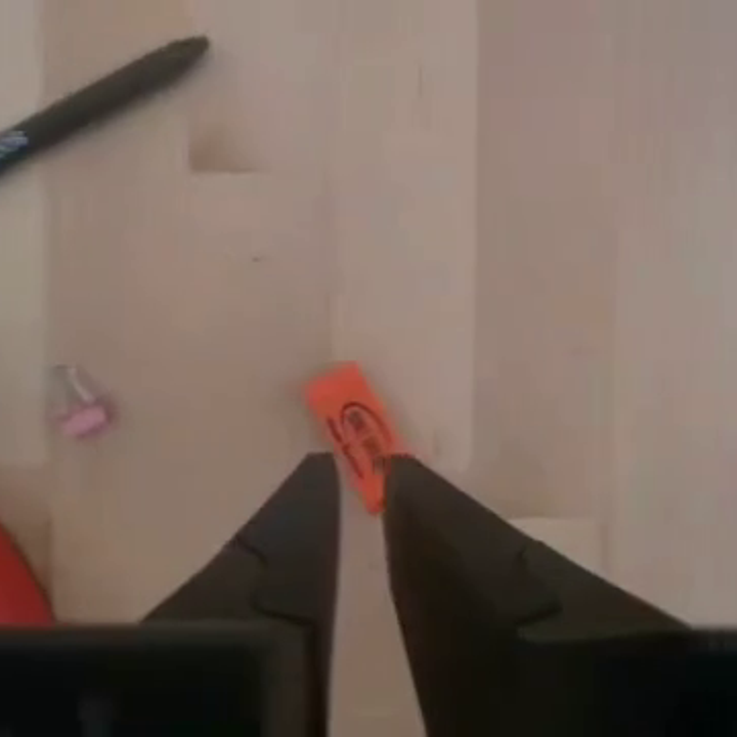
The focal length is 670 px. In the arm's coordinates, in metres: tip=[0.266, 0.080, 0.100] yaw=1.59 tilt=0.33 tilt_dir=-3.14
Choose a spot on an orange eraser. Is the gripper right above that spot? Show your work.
Orange eraser: pixel (349, 410)
Where the gripper would land: (322, 414)
Offset right in the image ≈ 0.009 m
Offset up in the image ≈ 0.002 m
Image right, in the arm's axes = (cos(yaw), sin(yaw)) = (cos(1.59), sin(1.59)) = (-0.019, 1.000)
Image up, in the arm's axes = (-sin(yaw), cos(yaw)) = (-1.000, -0.019)
Move = offset right × image right + offset up × image up = 0.009 × (-0.019, 1.000) + 0.002 × (-1.000, -0.019) = (-0.002, 0.009) m
New position = tip + move = (0.266, 0.080) + (-0.002, 0.009) = (0.264, 0.089) m
Distance to move = √((-0.002)² + 0.009²) = 0.009 m
Lined up (within 0.02 m)? 0.009 < 0.02, so yes
